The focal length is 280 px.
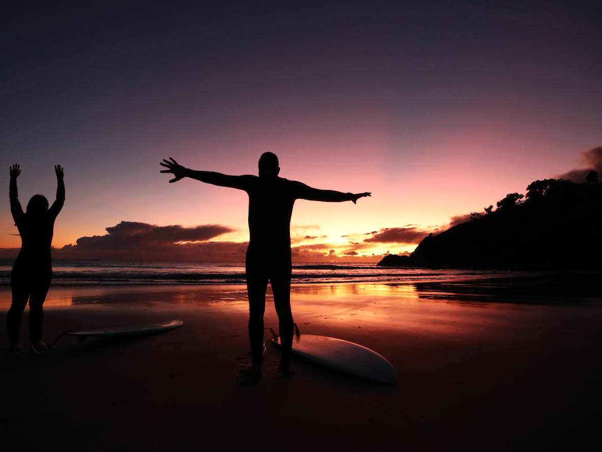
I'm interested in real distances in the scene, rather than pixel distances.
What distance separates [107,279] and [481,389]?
20939mm

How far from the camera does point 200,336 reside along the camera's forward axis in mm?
4309

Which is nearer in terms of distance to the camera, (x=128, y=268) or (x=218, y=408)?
(x=218, y=408)

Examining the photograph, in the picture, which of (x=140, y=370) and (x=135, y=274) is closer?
(x=140, y=370)

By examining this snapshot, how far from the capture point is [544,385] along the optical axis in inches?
106

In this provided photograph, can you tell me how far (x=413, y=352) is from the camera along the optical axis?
12.2 ft

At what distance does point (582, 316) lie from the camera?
20.3 feet

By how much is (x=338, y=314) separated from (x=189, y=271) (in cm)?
2716

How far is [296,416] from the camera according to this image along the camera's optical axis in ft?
6.80

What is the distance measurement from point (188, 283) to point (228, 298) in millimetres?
8482

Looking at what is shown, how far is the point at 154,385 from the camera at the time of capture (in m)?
2.51

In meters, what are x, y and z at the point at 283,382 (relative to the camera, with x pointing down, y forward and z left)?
(1.50, 2.65, 0.17)

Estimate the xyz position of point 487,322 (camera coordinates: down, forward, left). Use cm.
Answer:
(187, 560, -356)

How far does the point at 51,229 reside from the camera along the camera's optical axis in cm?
353

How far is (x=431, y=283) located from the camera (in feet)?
55.5

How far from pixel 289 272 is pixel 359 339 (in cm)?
211

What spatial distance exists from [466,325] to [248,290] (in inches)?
178

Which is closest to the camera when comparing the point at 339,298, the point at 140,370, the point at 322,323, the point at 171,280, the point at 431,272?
the point at 140,370

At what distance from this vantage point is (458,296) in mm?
10237

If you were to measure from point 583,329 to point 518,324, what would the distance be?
852 mm

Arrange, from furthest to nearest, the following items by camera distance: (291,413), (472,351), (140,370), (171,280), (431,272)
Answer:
(431,272)
(171,280)
(472,351)
(140,370)
(291,413)

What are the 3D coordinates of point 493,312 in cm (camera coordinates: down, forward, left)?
(203, 678, -442)
